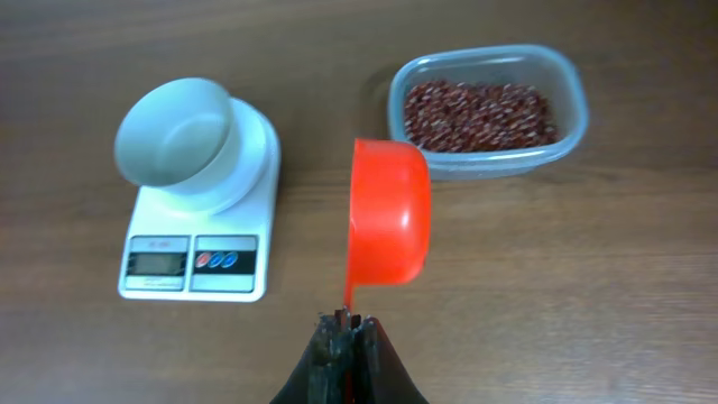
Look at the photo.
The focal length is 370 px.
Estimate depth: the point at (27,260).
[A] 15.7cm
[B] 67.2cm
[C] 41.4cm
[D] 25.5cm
C
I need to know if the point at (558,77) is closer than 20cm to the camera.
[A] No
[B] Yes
A
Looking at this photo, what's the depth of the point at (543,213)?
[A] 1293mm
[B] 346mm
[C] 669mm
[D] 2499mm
B
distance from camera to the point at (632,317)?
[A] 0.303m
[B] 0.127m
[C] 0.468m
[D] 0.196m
A
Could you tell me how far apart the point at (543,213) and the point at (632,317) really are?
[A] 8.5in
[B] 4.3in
B
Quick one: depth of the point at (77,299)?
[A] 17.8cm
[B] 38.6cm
B
